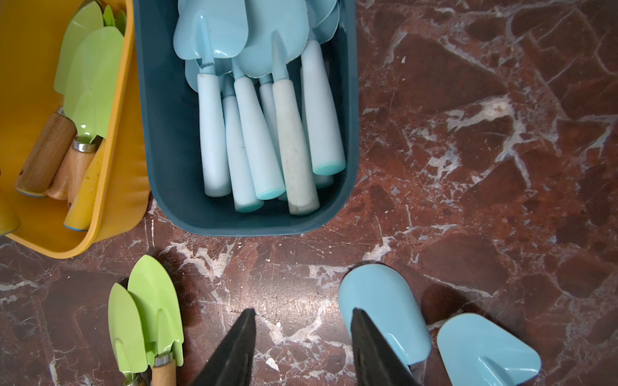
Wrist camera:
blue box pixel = (160, 150)
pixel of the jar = Not in frame
